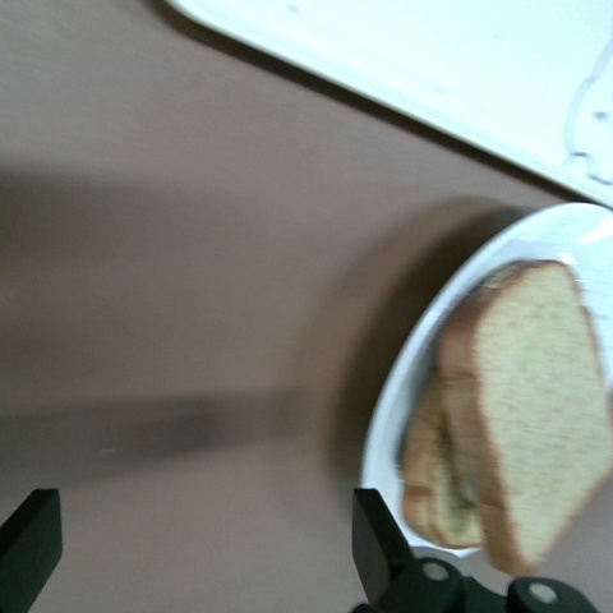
Operator: The cream bear-print tray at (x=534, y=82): still ahead of the fingertips after they advance 200 millimetres in the direction they face? (Y/N)
Robot: N
Operator: How far is it, along the gripper's heading, from the fingertips to the round white plate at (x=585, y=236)? (Unit: millimetres)
Robot: 104 millimetres
Operator: How far is the cream bear-print tray from the tool's pointing line, up or down, in the wrist camera image? (Unit: millimetres)
Robot: 166 millimetres up
